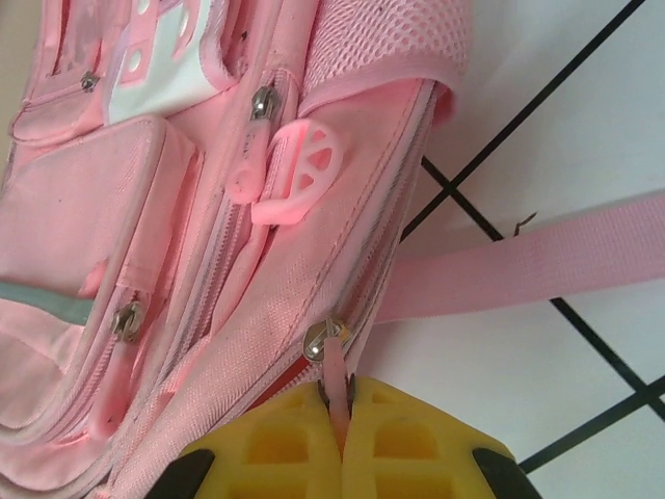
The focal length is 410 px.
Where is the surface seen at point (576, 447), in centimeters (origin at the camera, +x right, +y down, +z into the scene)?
(8.1, 6.4, 13.4)

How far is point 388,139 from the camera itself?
0.358 feet

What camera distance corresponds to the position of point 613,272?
0.443 feet

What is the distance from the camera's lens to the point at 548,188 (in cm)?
15.2

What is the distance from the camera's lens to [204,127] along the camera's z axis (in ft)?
0.584

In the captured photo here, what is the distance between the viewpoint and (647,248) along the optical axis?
130 mm

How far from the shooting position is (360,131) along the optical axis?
0.376ft

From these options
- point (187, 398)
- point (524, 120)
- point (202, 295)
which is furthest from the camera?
point (524, 120)

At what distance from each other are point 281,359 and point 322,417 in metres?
0.030

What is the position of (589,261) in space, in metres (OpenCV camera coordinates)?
(0.088, 0.003, 0.140)

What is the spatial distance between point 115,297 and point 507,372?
0.471 ft

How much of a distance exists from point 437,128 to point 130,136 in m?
0.137

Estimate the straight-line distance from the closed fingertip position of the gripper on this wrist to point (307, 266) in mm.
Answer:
34

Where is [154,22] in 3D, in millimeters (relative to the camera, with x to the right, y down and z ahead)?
(-94, -122, 214)

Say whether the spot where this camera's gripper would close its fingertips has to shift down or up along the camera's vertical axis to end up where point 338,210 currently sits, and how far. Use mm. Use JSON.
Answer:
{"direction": "up", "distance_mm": 46}

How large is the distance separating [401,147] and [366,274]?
0.035 meters

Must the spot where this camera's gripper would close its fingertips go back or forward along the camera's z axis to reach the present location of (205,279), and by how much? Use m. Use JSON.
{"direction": "forward", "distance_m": 0.046}

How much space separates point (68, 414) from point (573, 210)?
7.76 inches

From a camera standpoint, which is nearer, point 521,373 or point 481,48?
point 521,373

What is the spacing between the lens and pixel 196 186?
0.536ft

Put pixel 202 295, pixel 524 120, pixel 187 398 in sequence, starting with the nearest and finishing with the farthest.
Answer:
pixel 187 398, pixel 202 295, pixel 524 120

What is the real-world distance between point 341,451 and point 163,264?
0.114m

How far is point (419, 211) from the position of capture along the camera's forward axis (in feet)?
0.602

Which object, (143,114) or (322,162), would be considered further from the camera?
(143,114)

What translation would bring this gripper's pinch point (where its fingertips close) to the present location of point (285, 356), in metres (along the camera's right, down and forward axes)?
(-0.014, -0.009, 0.007)

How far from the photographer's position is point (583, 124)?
0.148 metres
